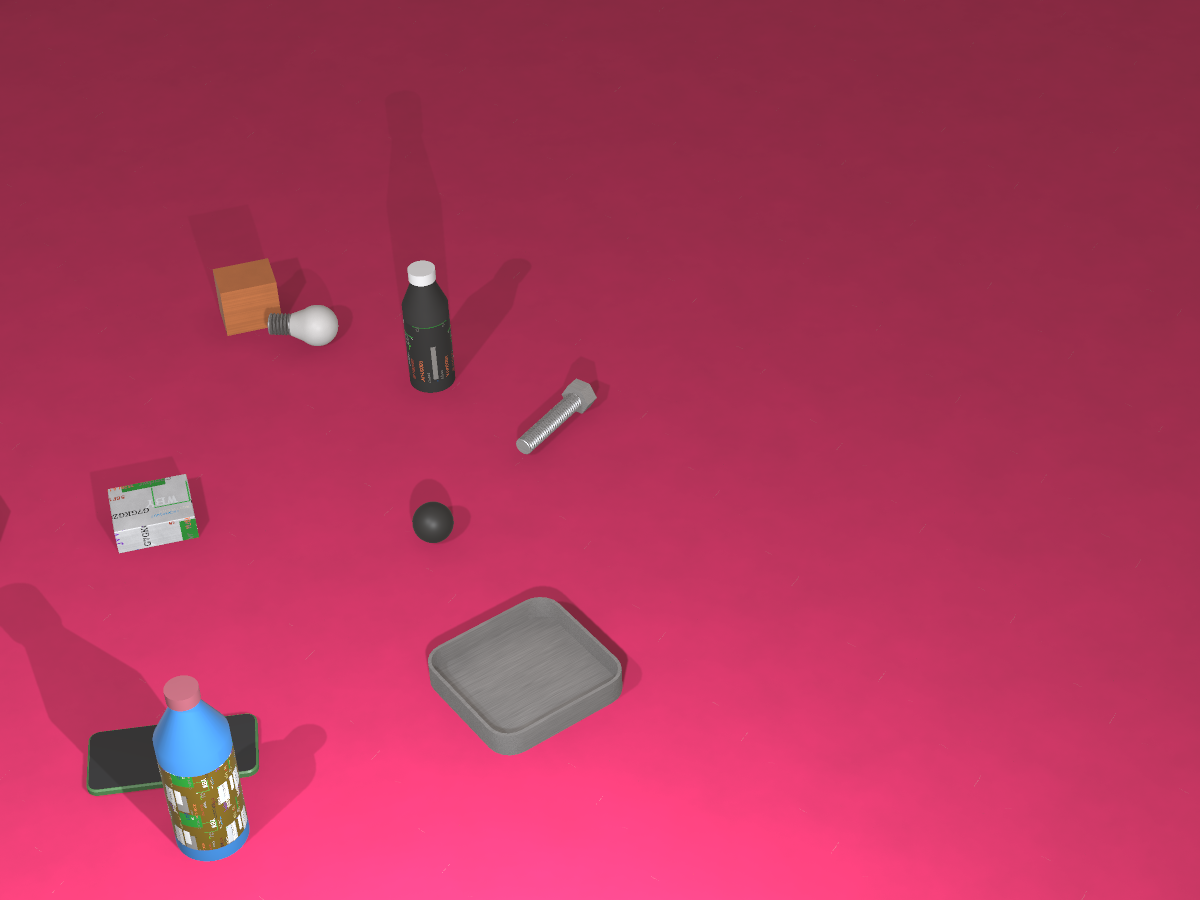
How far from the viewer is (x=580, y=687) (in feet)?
7.132

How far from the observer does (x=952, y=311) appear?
103.07 inches

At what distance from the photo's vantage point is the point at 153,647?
2.241 meters

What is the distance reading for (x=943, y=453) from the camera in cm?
242.5

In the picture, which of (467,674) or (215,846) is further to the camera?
(467,674)

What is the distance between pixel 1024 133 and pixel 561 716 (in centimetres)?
117.2

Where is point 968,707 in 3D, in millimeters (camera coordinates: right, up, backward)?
(348, -243, -2140)

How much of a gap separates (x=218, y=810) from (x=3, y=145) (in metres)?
1.289

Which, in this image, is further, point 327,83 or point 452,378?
point 327,83

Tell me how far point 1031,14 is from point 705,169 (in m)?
0.591

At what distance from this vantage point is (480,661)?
2205 millimetres

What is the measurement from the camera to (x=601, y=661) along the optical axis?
7.199ft

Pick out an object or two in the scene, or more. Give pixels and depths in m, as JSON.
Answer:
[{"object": "ball", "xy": [433, 522], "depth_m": 2.315}, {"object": "tray", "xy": [525, 675], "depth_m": 2.189}]

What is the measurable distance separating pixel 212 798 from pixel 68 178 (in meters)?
1.179

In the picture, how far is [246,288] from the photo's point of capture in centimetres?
259.8

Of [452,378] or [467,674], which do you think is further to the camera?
[452,378]

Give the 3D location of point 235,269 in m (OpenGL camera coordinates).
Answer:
(-0.422, 0.209, -2.628)

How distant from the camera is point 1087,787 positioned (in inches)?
81.07
